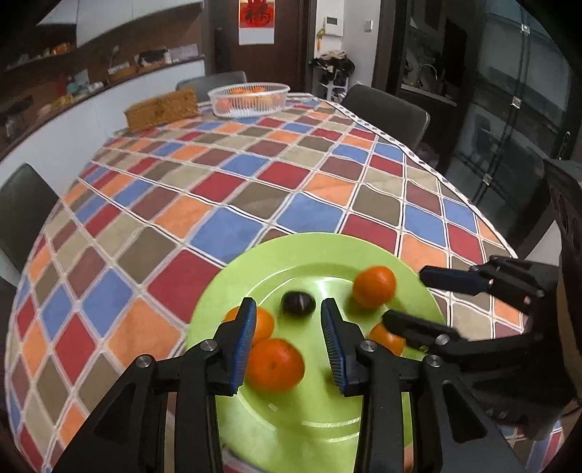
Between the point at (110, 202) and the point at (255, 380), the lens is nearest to the point at (255, 380).
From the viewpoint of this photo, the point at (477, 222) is 28.8 centimeters away.
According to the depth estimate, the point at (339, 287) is 20.1 centimeters from the camera.
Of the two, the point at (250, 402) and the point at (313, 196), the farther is the point at (313, 196).
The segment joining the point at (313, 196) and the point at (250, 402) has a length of 25.6 centimeters.
